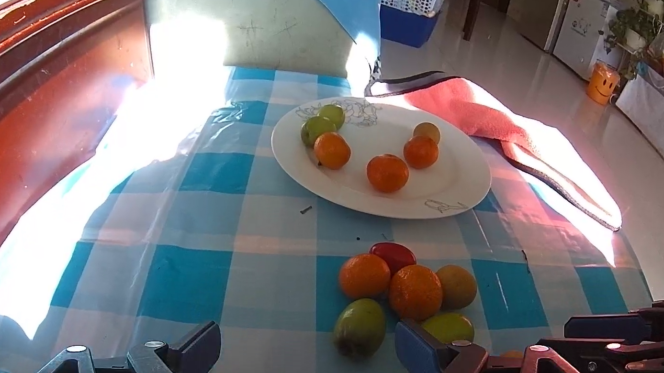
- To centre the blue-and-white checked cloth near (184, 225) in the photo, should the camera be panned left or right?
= left
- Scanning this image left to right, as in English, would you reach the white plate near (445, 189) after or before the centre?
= after
